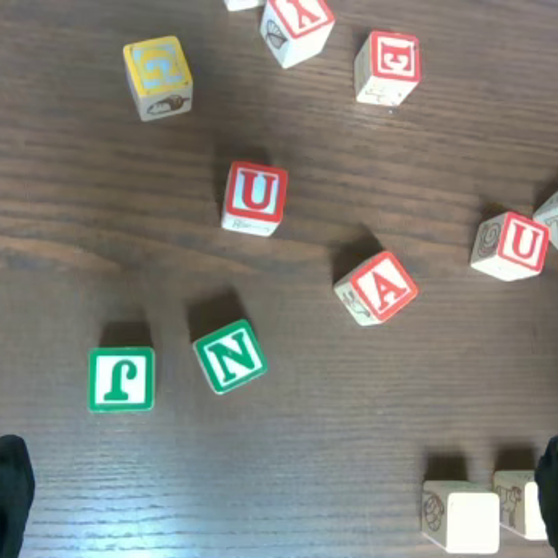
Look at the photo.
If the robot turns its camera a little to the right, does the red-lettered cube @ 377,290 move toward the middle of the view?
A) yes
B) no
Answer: A
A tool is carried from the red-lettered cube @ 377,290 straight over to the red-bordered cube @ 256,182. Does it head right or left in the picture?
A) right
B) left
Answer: B
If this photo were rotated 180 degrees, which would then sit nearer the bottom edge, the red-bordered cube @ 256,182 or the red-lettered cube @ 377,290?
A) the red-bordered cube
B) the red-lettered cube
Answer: A
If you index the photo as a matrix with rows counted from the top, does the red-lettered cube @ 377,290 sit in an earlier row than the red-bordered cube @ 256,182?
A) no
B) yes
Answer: A
